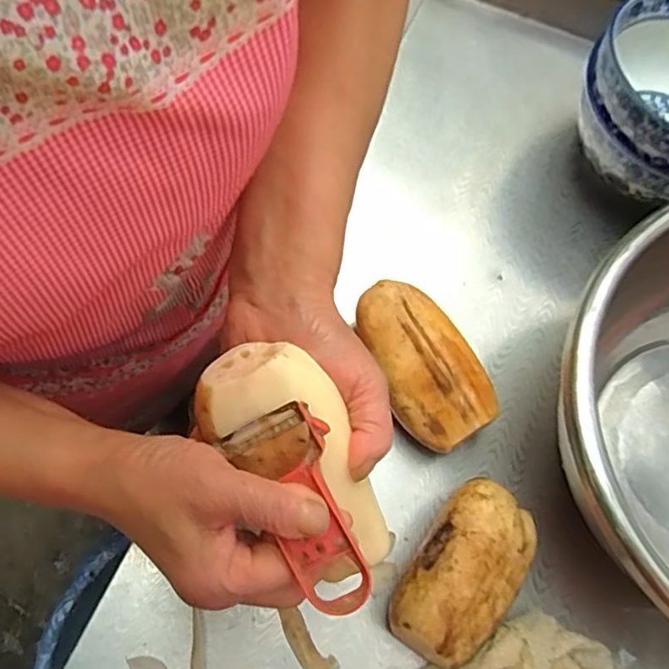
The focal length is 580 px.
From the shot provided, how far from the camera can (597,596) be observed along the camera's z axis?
1.610ft

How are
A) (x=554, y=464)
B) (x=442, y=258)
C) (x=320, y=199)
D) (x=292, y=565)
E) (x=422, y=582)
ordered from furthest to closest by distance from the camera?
(x=442, y=258), (x=554, y=464), (x=422, y=582), (x=320, y=199), (x=292, y=565)

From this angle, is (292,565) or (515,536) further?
(515,536)

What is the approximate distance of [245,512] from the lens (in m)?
0.257

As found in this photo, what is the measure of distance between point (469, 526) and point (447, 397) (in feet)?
0.330

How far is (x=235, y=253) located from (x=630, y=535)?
29.5cm

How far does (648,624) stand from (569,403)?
0.207 m

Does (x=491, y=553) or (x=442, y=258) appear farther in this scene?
(x=442, y=258)

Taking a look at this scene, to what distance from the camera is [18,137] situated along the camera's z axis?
0.199 metres

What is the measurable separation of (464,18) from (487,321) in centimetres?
35.9

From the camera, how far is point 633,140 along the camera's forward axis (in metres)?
0.553

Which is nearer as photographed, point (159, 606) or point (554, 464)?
point (159, 606)

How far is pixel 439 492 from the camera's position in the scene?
0.502 meters

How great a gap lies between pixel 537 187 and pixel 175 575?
541 millimetres

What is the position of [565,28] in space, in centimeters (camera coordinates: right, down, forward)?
(23.8, -32.0, 71.9)

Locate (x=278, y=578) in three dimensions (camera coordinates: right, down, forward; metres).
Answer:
(-0.027, 0.120, 0.272)

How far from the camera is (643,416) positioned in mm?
560

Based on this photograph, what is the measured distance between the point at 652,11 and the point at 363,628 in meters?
0.605

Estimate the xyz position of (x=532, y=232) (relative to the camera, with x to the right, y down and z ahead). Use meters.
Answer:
(0.186, -0.094, 0.623)

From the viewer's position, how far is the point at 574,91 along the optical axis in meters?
0.689

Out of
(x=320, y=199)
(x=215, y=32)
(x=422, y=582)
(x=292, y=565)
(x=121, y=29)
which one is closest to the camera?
(x=121, y=29)

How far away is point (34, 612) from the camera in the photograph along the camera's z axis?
3.463 ft

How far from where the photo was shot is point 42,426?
270mm
